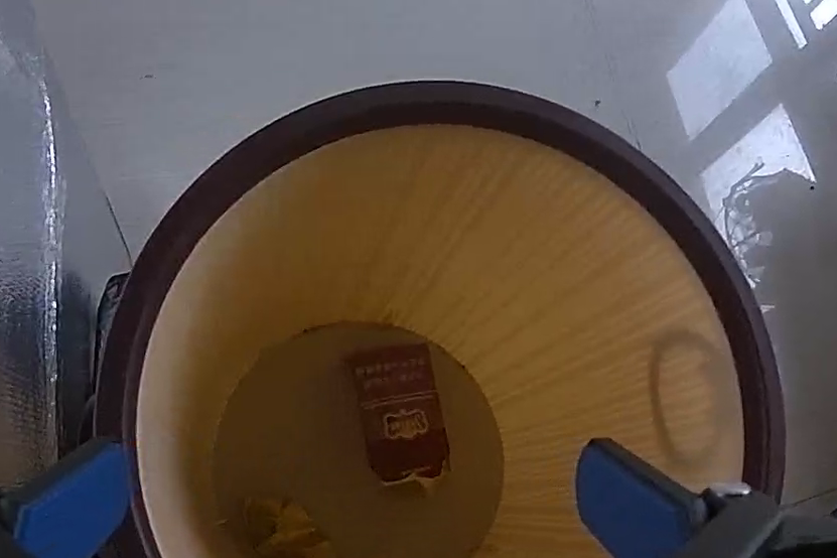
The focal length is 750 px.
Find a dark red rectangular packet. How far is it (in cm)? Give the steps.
Position in the image: (398, 414)
Edges: (385, 345), (410, 479)
Apparent size = √((410 - 385)² + (479 - 345)²) = 136 px
Real size ≈ 8.7 cm
Distance from the camera = focal length · real size / apparent size = 750 · 8.7 / 136 = 48.0 cm
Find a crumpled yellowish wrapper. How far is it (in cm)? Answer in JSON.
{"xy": [288, 534], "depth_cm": 44.6}
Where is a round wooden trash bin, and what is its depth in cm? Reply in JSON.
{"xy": [556, 265], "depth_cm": 33.3}
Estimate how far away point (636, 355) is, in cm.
32.0
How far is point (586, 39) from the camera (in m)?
0.950
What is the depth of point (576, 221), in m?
0.302
